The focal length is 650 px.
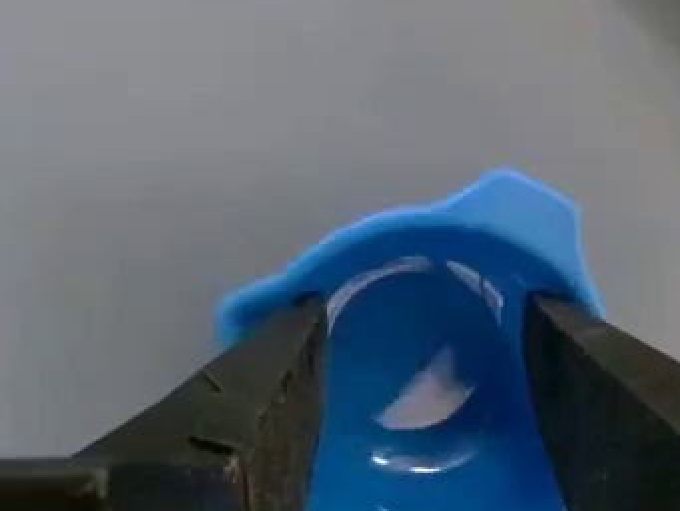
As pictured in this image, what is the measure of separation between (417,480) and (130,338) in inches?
2.15

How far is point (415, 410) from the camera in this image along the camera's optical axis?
0.387 feet

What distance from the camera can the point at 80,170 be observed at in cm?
10.8

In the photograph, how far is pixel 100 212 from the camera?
0.356 feet

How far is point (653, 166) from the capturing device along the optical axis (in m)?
0.110

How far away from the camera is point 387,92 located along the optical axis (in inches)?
4.22

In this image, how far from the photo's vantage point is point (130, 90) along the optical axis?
10.6 centimetres

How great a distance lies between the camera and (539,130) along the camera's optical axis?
10.8cm

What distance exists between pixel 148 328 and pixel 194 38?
0.048m

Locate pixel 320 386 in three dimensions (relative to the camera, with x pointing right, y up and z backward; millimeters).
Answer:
(-3, -19, -96)

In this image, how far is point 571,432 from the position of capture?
3.48 inches

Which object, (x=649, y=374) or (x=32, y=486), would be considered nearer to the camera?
(x=32, y=486)

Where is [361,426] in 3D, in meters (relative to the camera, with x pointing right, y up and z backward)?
(0.004, -0.030, -0.117)

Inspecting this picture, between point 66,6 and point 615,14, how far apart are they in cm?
9.0

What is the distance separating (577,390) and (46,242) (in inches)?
3.34

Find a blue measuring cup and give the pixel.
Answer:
(431,384)

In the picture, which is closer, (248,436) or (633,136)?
(248,436)

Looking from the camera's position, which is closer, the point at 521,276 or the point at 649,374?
the point at 649,374
